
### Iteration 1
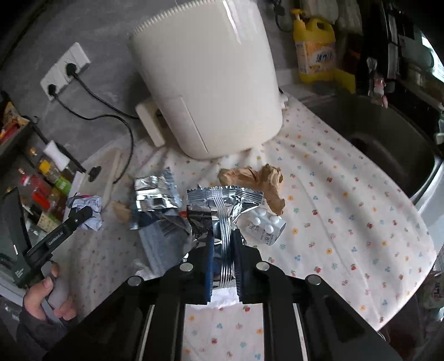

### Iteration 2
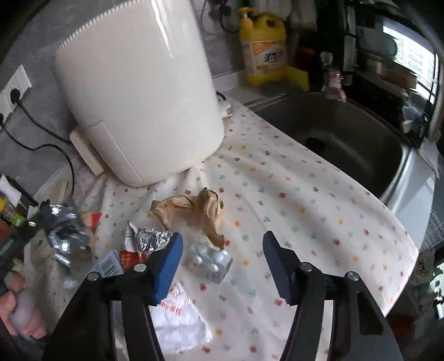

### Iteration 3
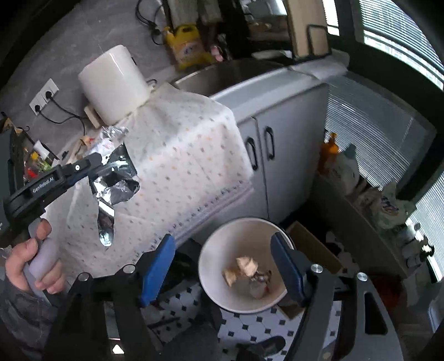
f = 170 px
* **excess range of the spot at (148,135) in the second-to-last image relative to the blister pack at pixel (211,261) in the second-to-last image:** 0.036 m.
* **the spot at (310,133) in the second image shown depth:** 0.445 m.
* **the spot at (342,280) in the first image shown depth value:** 0.133 m.
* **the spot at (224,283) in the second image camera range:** 0.156 m.
